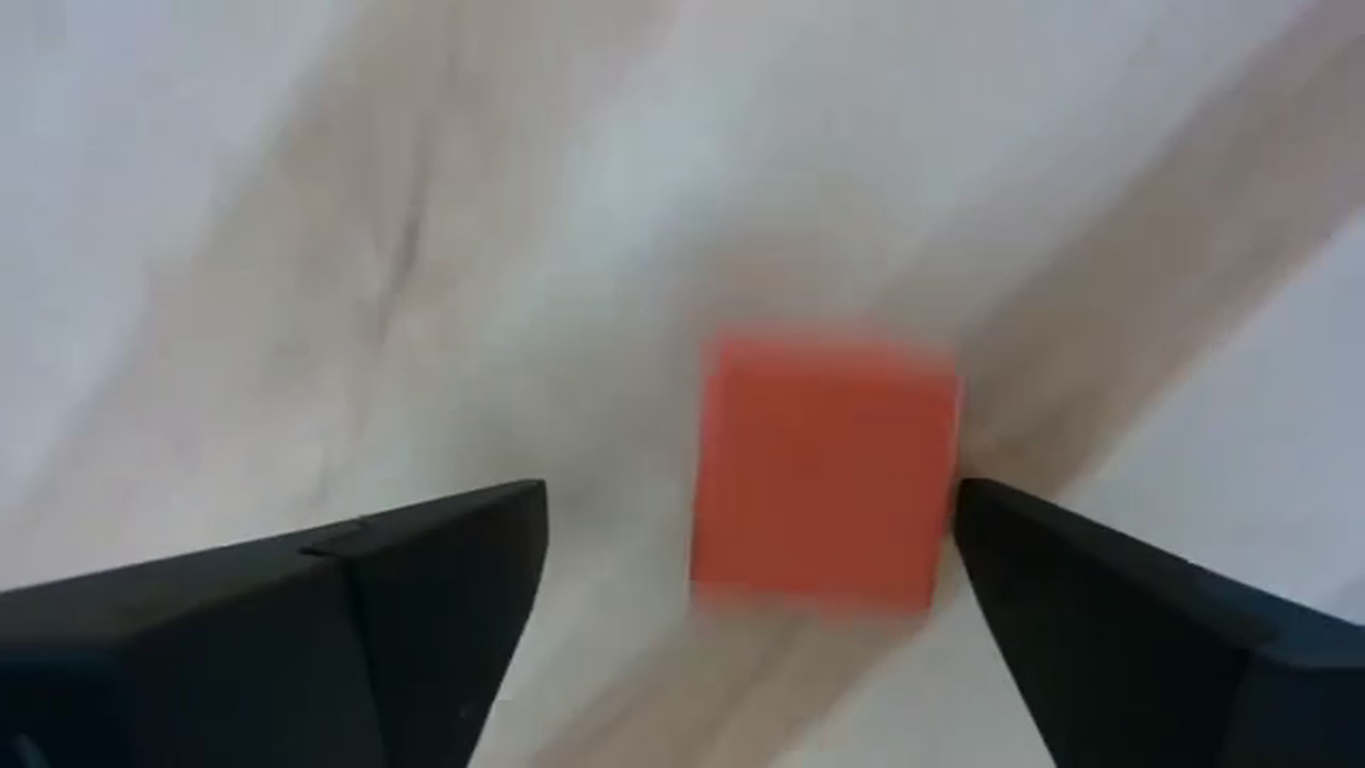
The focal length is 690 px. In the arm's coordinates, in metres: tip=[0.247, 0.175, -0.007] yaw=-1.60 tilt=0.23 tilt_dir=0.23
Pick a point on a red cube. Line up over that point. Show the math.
Red cube: at (824, 496)
Where the gripper would land: (753, 510)
Error right in the picture ≈ 0.009 m
Error up in the picture ≈ 0.005 m
Picture right, in the arm's axes = (cos(yaw), sin(yaw)) = (cos(-1.60), sin(-1.60)) = (-0.029, -1.000)
Picture up, in the arm's axes = (-sin(yaw), cos(yaw)) = (1.000, -0.029)
Move = error right × picture right + error up × picture up = 0.009 × (-0.029, -1.000) + 0.005 × (1.000, -0.029) = (0.005, -0.009) m
New position = tip + move = (0.247, 0.175) + (0.005, -0.009) = (0.252, 0.166) m
Length of the move = √(0.005² + (-0.009)²) = 0.010 m
Lined up before moving (within 0.02 m)? 0.010 < 0.02, so yes
